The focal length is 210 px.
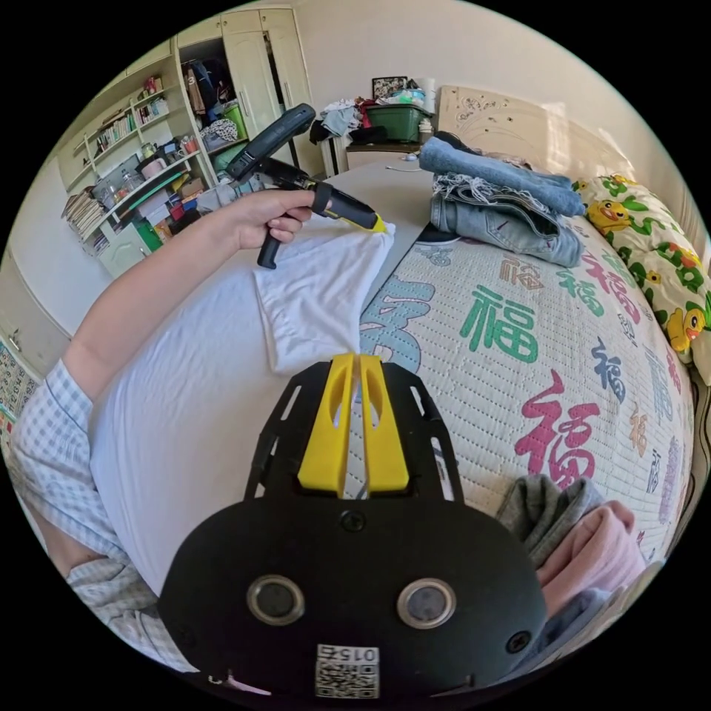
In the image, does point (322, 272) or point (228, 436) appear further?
point (322, 272)

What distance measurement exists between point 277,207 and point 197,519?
0.397 m

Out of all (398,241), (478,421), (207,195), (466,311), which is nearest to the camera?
(478,421)

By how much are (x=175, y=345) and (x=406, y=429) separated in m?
0.394

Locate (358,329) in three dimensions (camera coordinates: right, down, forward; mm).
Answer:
(8, -39, 268)

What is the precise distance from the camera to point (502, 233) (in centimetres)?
30.5

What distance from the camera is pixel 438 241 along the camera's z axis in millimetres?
365

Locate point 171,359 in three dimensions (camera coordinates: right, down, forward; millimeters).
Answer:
(-300, 0, 273)

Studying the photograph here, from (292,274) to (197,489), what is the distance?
1.127 ft

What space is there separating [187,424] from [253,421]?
105 mm

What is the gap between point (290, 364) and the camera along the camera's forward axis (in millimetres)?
248

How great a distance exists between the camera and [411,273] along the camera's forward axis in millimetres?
324

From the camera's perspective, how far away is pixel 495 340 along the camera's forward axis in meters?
0.238

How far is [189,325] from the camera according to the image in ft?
1.013

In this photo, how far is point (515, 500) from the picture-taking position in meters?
0.137

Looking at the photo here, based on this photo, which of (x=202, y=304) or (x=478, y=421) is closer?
(x=478, y=421)

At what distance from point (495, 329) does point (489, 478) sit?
190 mm

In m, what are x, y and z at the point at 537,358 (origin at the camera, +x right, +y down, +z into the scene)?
(0.245, -0.001, 0.214)

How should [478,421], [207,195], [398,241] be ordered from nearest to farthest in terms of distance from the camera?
[478,421], [398,241], [207,195]

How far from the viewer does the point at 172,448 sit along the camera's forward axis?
0.196 meters

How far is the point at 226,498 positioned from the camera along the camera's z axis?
0.167 metres

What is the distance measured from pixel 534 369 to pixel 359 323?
0.241m

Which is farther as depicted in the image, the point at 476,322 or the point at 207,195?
the point at 207,195
